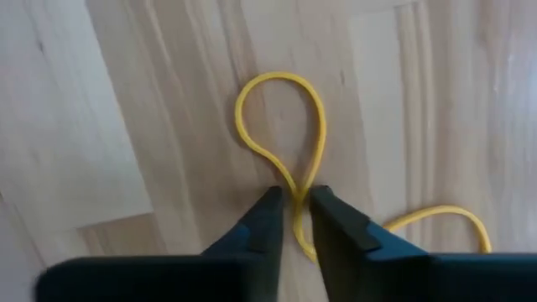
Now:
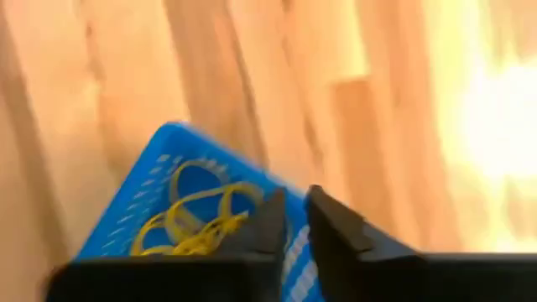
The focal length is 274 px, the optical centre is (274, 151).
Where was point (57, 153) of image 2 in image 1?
out of view
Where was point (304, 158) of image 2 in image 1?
out of view
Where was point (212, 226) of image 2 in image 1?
out of view
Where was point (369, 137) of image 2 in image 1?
out of view
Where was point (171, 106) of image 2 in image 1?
out of view
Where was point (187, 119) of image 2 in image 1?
out of view
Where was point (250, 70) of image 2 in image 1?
out of view
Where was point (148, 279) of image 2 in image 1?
on the gripper
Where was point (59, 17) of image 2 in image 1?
out of view
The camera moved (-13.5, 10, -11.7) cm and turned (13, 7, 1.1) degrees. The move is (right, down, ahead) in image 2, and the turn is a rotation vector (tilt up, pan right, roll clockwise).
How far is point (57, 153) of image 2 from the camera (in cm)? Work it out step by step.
Match in image 1: out of view, so can't triangulate
Depth by eye ≈ 16.5 cm
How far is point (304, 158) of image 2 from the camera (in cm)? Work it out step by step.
Match in image 1: out of view, so can't triangulate
Depth by eye ≈ 19.3 cm
